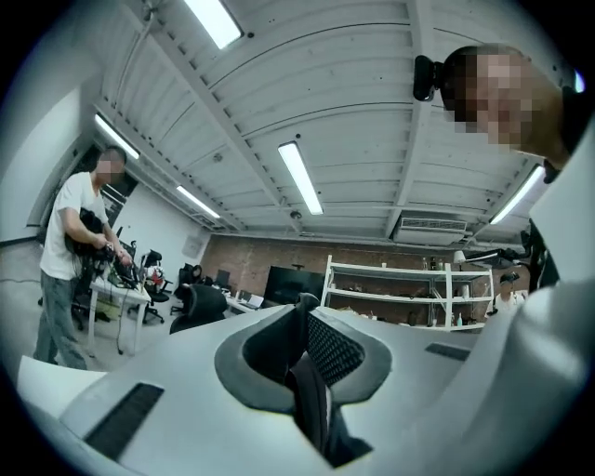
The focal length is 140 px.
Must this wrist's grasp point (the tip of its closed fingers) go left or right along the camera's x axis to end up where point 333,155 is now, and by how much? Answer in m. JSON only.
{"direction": "right", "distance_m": 0.439}

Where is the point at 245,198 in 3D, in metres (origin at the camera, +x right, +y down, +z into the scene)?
(-1.168, -0.869, 2.953)

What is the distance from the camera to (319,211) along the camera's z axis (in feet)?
7.065

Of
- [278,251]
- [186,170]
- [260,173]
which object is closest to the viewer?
[260,173]

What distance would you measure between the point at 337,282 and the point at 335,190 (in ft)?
5.904

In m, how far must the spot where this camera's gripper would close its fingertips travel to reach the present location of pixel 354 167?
2.037

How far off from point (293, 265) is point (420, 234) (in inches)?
100.20

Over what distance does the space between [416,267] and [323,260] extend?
198.4 cm

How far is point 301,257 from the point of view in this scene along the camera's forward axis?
330.7cm

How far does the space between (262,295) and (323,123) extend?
11.373 ft

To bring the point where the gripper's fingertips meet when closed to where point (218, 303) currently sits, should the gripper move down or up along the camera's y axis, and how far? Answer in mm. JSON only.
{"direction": "down", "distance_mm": 340}

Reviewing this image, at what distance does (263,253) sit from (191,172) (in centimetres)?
262.4

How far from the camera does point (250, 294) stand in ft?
10.320

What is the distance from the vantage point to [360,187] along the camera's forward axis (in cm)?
200.2

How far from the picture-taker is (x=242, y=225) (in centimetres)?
428.1

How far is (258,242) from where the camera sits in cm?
398.6

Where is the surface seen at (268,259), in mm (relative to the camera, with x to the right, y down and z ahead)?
(-792, 584, 3599)

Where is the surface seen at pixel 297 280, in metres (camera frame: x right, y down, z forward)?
(-0.030, 0.828, 2.649)

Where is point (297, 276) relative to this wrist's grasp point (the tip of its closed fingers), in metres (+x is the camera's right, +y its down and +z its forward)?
(-0.038, 0.708, 2.569)

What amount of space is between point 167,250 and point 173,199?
1561 mm

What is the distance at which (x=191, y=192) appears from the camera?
8.233 feet

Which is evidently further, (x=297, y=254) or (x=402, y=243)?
(x=297, y=254)

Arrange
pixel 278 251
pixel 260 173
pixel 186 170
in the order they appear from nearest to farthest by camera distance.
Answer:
pixel 260 173 < pixel 186 170 < pixel 278 251

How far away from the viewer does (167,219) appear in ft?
11.092

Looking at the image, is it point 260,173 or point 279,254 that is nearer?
point 260,173

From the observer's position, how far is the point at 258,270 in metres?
3.557

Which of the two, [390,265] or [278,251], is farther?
[278,251]
